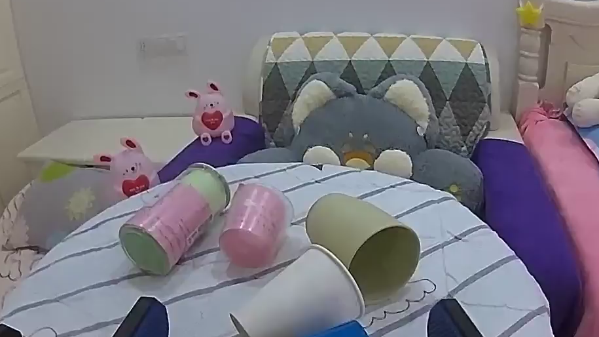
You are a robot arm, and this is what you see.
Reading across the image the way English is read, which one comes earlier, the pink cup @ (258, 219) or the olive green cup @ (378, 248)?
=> The pink cup.
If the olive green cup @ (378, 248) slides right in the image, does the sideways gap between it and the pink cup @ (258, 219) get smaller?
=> No.
